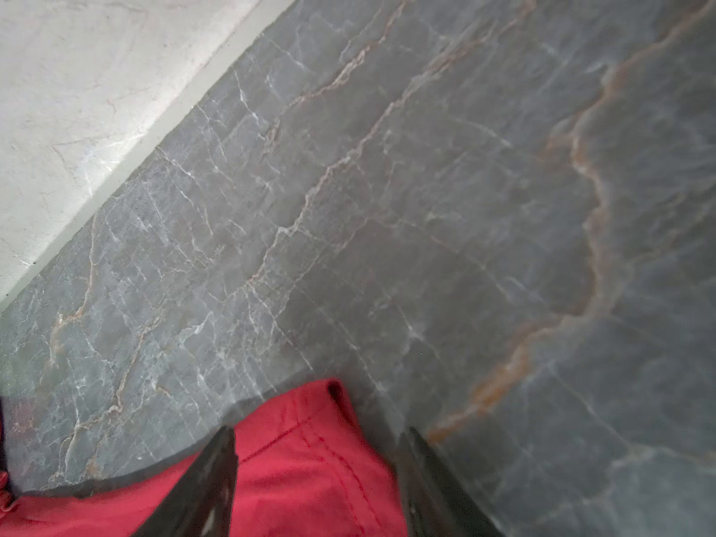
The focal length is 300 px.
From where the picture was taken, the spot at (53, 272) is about 0.18 m away.
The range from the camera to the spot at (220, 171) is 0.13 m.
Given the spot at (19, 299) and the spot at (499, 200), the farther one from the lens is the spot at (19, 299).
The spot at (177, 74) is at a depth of 0.16 m.
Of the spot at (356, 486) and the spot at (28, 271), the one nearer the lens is the spot at (356, 486).
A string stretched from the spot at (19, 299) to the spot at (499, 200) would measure 0.33 m.
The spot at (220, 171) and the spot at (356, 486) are 0.13 m apart.
